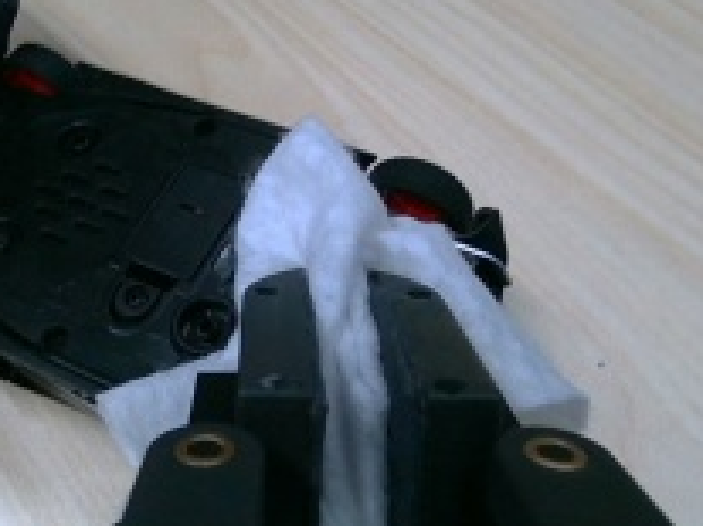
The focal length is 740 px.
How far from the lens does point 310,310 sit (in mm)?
87

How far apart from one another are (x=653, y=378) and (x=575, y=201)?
0.044 metres

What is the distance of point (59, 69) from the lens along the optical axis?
163 millimetres

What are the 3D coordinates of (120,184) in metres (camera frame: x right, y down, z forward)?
(-0.048, -0.016, 0.147)

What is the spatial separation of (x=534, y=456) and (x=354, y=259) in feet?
0.118

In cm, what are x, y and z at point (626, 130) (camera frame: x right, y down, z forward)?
(6.6, -3.2, 18.9)

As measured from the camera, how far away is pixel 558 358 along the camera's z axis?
0.157 m

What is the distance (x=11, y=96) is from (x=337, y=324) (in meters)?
0.109

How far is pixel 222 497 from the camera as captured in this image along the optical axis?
0.199 ft

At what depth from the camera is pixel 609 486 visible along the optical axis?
0.065m

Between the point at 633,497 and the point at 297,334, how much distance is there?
0.119 feet

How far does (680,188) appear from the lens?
180 millimetres

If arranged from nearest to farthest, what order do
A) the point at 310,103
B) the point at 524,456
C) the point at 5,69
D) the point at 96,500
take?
1. the point at 524,456
2. the point at 96,500
3. the point at 5,69
4. the point at 310,103

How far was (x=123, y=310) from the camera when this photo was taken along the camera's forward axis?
5.20 inches

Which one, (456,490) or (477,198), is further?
(477,198)

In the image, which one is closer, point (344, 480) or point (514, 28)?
point (344, 480)

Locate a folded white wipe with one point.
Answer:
(314, 205)

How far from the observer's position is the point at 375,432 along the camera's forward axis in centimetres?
8.7
